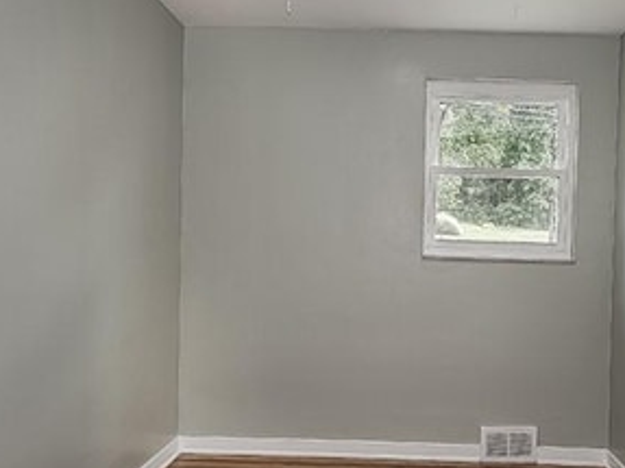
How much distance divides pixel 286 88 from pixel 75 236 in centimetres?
163

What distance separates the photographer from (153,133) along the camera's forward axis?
11.8ft

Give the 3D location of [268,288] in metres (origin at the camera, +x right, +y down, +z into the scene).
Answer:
(-0.22, 0.30, 3.96)

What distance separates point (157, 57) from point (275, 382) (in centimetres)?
181

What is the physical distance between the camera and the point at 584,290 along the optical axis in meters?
3.75

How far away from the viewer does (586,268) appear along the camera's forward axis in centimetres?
375

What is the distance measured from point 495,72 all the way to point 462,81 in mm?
183

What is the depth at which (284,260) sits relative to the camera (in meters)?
3.95

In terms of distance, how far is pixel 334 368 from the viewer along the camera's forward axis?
391 cm

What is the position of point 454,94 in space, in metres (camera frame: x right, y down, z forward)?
(0.79, -0.76, 3.86)

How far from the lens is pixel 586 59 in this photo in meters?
3.76

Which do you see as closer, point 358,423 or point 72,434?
point 72,434

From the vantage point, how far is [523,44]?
3800mm

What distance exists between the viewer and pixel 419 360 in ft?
12.6

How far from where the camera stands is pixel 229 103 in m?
4.01

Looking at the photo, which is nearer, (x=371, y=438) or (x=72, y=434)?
(x=72, y=434)

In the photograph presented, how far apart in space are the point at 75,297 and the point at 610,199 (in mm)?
2731

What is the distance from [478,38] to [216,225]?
1762 millimetres

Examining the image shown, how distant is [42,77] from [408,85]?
6.57 ft

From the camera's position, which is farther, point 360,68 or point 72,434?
point 360,68

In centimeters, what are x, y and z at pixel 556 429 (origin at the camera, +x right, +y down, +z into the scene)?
(135, 108, 375)
